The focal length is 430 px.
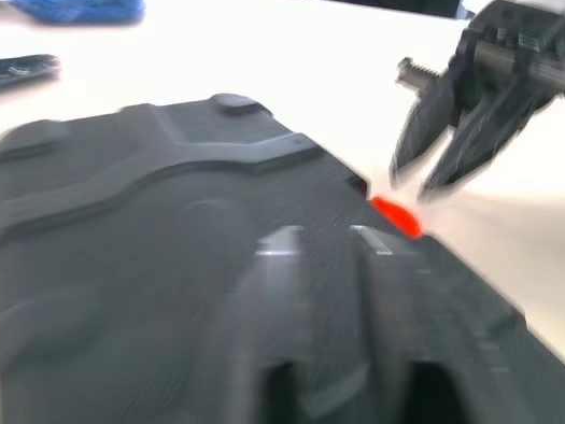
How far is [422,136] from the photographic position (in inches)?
7.71

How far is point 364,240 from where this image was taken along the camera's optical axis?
3.36 inches

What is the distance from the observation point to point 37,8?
1.738ft

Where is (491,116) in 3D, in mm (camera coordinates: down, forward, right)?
(-42, 187, 93)

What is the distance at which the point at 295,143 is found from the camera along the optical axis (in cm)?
19.0

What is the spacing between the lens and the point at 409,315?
0.219 ft

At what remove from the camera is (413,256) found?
10.0 centimetres

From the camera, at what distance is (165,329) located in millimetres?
106

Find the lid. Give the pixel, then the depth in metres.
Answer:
[142, 260], 0.126 metres

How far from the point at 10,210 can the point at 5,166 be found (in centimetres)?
3.6

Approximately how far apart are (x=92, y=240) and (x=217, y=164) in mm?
59

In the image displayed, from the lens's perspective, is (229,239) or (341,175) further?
(341,175)

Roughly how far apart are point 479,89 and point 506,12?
1.51 inches

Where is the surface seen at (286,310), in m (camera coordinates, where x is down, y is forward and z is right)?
(0.016, 0.068, 0.001)

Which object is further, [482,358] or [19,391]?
[19,391]

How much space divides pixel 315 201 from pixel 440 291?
8.6 cm

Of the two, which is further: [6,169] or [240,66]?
[240,66]

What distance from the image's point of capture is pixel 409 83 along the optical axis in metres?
0.253
